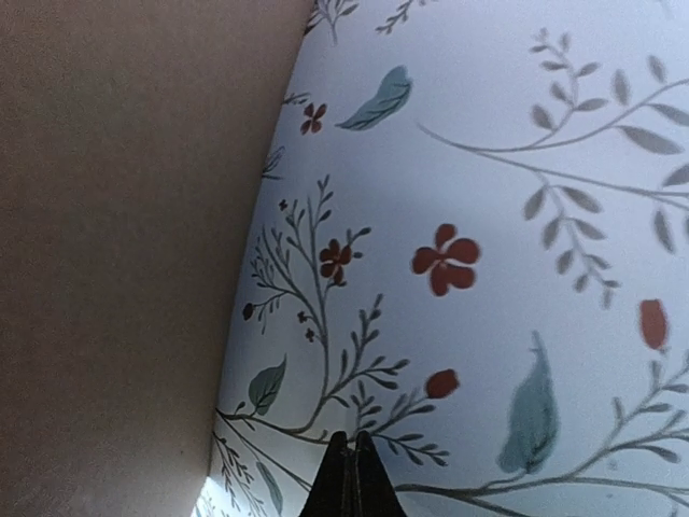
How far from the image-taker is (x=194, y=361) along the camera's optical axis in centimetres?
12.8

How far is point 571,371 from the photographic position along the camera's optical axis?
0.201 feet

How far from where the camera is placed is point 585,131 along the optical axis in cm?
6.1

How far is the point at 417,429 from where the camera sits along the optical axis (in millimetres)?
84

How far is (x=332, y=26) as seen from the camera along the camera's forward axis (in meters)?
0.115

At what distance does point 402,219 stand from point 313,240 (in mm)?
33

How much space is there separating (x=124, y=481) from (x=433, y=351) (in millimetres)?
116

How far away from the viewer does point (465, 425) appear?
0.248 ft

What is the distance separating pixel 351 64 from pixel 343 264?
0.210ft

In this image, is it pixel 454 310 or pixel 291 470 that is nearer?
pixel 454 310

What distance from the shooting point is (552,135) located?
0.066 metres

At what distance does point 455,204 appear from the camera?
82mm

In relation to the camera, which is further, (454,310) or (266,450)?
(266,450)

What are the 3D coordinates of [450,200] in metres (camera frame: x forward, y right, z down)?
(0.083, 0.024, -0.013)

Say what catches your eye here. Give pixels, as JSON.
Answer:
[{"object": "box wall", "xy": [118, 237]}]

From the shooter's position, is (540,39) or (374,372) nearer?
(540,39)

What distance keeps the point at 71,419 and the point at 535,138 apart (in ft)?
0.441

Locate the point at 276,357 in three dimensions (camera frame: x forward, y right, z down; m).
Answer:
(0.123, -0.024, 0.035)
